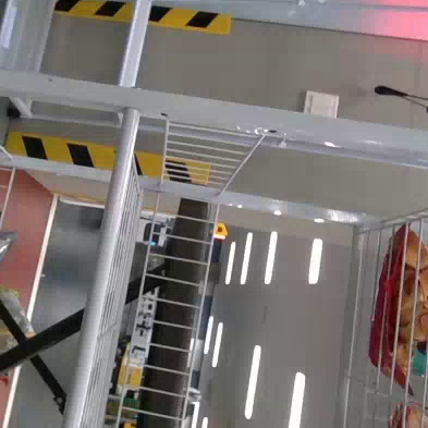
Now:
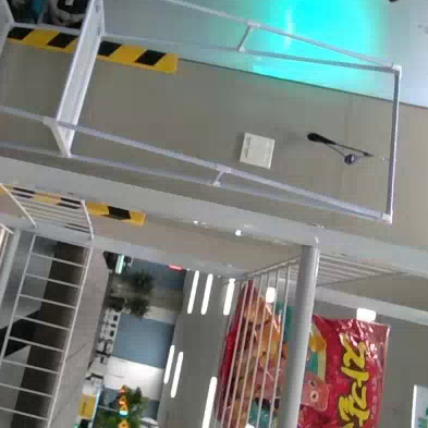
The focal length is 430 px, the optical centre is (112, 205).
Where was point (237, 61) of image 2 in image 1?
[294, 16]
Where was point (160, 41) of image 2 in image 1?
[213, 1]
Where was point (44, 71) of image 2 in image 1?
[94, 41]
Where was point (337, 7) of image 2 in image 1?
out of view
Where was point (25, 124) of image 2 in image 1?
hidden
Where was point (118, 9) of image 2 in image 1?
out of view
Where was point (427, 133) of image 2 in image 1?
out of view
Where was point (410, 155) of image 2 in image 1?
out of view
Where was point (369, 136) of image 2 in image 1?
out of view
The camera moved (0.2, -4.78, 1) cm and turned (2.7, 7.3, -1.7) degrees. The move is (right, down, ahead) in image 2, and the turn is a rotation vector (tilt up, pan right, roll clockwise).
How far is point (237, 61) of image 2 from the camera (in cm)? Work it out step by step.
In image 1: (294, 16)
Lens distortion: small
Without the rotation = (294, 16) rotated by (-2.7, -7.3, 1.7) degrees = (235, 52)
Disparity in y = 52 - 61 = -9 px, too small to triangulate
Estimated depth: about 172.8 cm
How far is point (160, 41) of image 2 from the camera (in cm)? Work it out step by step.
In image 1: (213, 1)
Lens distortion: small
Without the rotation = (213, 1) rotated by (-2.7, -7.3, 1.7) degrees = (161, 32)
Disparity in y = 32 - 41 = -9 px, too small to triangulate
Estimated depth: about 175.1 cm
